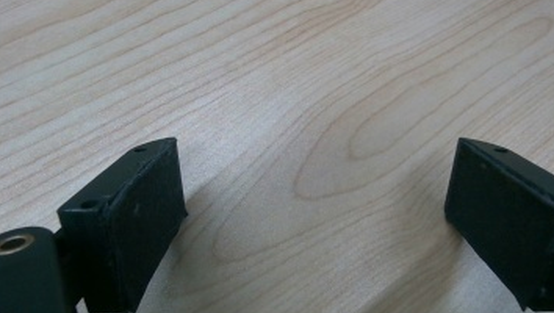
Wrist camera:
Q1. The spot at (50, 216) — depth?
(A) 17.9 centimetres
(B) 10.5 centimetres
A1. B

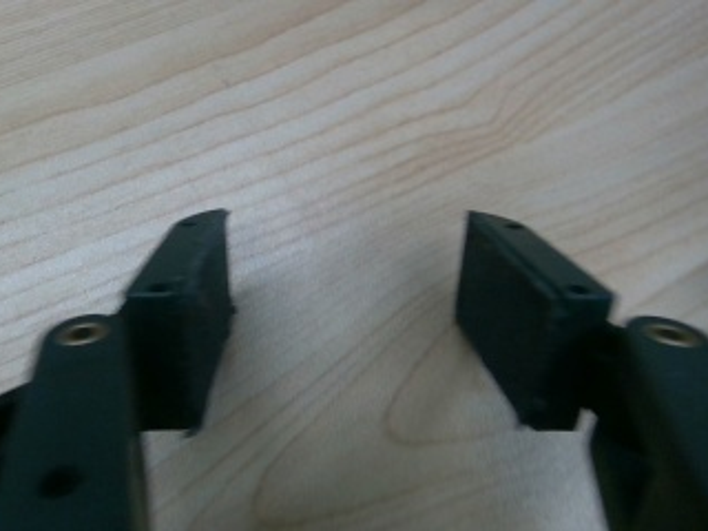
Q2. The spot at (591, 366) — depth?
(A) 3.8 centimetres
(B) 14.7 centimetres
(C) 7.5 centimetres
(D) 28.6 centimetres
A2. C

